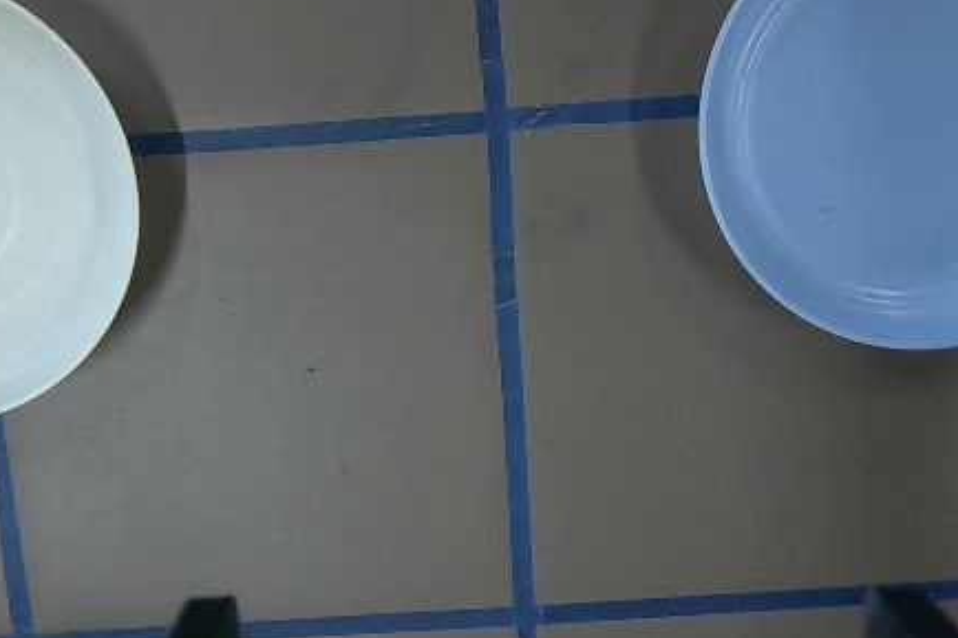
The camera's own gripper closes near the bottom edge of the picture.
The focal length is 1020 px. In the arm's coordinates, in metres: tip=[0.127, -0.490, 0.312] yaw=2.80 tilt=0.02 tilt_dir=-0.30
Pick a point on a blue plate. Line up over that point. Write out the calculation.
Blue plate: at (934, 96)
Going straight down, the gripper lands at: (513, 305)
Gap right in the picture ~ 0.191 m
Gap up in the picture ~ 0.093 m
Picture right, in the arm's axes = (cos(yaw), sin(yaw)) = (cos(2.80), sin(2.80)) = (-0.942, 0.335)
Picture up, in the arm's axes = (-sin(yaw), cos(yaw)) = (-0.335, -0.942)
Move = gap right * picture right + gap up * picture up = 0.191 * (-0.942, 0.335) + 0.093 * (-0.335, -0.942) = (-0.211, -0.024) m
Target = tip + move = (0.127, -0.490) + (-0.211, -0.024) = (-0.084, -0.514) m
Distance to move = sqrt((-0.211)**2 + (-0.024)**2) = 0.212 m
Lined up before moving (within 0.02 m)? 0.212 >= 0.02, so no
